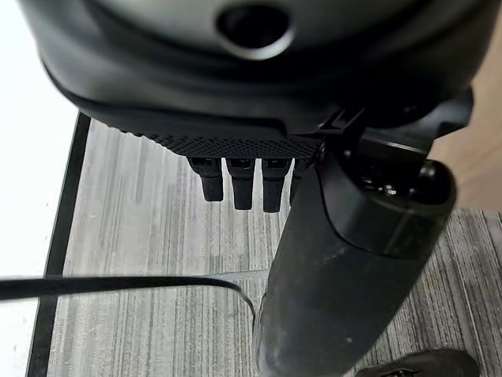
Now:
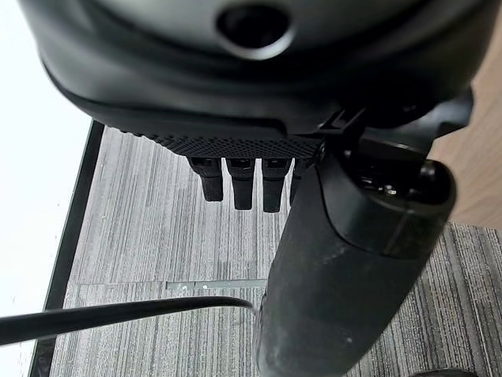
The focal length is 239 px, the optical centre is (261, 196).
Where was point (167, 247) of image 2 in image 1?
[158, 243]
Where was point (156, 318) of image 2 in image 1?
[151, 315]
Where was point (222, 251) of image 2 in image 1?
[214, 245]
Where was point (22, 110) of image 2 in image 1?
[3, 110]
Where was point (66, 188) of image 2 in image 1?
[52, 189]
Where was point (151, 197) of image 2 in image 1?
[140, 194]
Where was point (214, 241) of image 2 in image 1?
[206, 235]
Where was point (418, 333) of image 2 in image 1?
[409, 315]
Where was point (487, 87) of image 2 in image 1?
hidden
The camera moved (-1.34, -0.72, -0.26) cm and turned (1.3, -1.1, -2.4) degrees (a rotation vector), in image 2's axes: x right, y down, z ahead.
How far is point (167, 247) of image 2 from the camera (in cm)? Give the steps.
Match in image 1: (158, 243)
Lens distortion: small
Without the rotation = (158, 243) rotated by (-1.3, 1.1, 2.4) degrees = (161, 244)
Parallax in x = 161 - 167 = -6 px, too small to triangulate
Depth by eye ≈ 60.5 cm
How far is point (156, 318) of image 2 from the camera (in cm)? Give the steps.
Match in image 1: (151, 315)
Lens distortion: small
Without the rotation = (151, 315) rotated by (-1.3, 1.1, 2.4) degrees = (150, 316)
Parallax in x = 150 - 156 = -6 px, too small to triangulate
Depth by eye ≈ 54.7 cm
